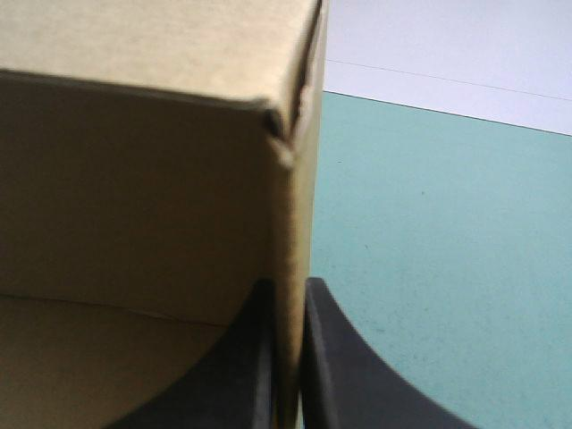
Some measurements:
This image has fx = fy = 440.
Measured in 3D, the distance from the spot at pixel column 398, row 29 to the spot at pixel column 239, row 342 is 638 millimetres.
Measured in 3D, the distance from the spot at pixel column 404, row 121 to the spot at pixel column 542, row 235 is 174 millimetres.
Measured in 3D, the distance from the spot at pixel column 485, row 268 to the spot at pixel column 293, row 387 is 295 millimetres.
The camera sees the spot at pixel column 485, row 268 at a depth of 345 millimetres.
